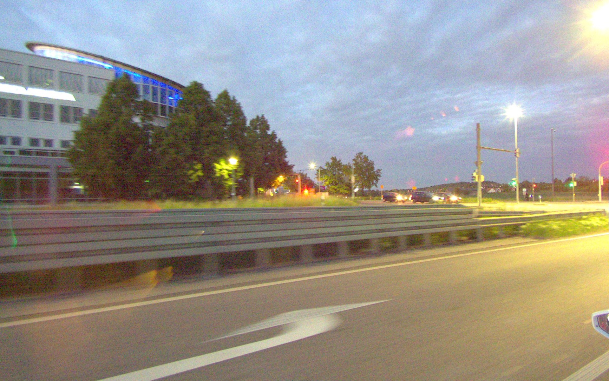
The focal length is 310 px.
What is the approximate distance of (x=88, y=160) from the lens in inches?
1036

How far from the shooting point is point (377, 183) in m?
78.0

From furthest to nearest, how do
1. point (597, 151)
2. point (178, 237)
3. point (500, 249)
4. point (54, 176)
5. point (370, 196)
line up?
point (370, 196) > point (54, 176) > point (597, 151) > point (500, 249) > point (178, 237)

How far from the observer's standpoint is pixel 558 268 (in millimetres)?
6356

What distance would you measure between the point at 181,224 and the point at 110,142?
2670cm

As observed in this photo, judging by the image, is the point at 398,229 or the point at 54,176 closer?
the point at 398,229

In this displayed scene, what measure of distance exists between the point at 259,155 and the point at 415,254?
86.8 feet

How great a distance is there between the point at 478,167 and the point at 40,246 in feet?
112

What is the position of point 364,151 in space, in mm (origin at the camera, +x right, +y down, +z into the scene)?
(14600, -9985, 79361)

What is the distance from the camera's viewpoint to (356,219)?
695 cm

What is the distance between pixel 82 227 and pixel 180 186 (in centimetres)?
2402

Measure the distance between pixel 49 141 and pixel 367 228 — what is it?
41301 millimetres

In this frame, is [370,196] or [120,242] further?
[370,196]

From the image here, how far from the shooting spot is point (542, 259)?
23.4 feet

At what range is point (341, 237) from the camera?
6.74 meters

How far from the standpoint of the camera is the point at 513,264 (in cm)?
663

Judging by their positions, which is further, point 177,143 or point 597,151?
point 177,143

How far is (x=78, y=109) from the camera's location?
35419mm

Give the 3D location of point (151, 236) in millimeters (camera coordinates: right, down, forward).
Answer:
(-2342, 627, 4698)

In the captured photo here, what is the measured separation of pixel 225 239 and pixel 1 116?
4056cm

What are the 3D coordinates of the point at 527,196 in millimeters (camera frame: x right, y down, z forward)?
(40344, 625, 57184)

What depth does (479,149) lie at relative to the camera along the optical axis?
31.2 meters

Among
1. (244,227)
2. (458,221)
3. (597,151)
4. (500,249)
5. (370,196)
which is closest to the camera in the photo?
(244,227)
